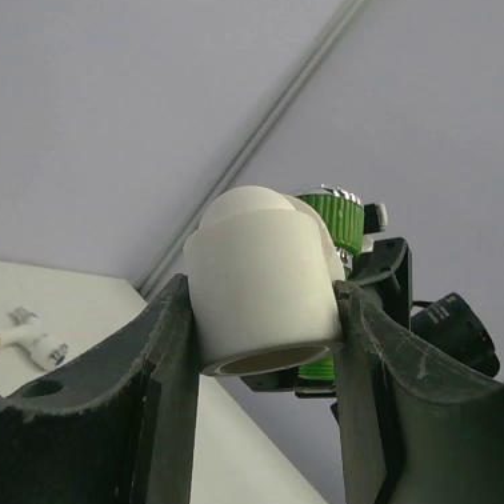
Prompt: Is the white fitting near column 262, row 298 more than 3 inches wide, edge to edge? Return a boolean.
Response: False

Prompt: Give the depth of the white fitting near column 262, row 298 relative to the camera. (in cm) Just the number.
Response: 12

